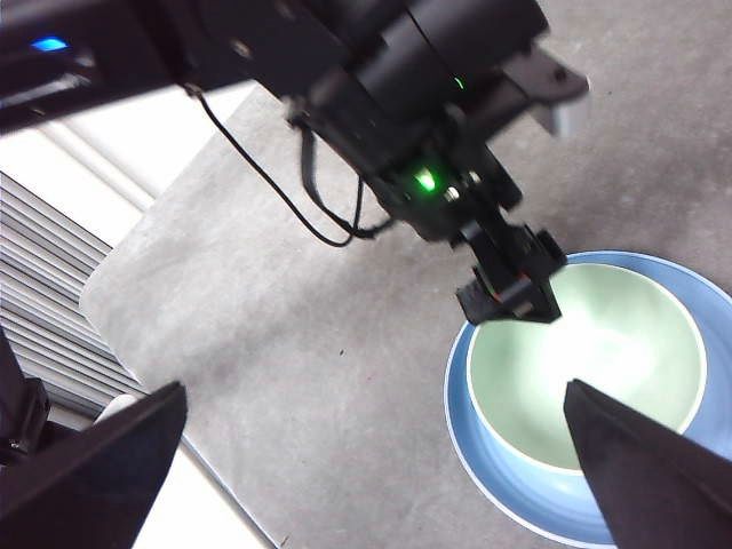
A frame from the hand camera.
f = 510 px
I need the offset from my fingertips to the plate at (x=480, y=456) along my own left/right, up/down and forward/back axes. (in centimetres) right 7.2 cm, down 17.3 cm, forward 18.0 cm
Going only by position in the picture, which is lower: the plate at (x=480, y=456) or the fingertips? the plate at (x=480, y=456)
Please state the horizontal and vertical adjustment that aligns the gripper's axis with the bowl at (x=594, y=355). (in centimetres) right 15.5 cm, down 11.6 cm
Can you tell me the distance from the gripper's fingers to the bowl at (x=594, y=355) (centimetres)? 29.2 cm
